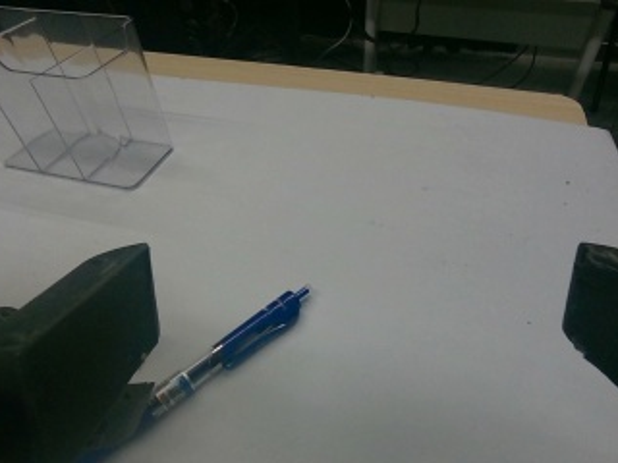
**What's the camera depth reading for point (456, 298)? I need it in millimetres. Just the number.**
227

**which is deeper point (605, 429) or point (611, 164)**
point (611, 164)

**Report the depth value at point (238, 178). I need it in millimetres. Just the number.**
311

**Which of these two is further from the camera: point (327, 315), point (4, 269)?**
point (4, 269)

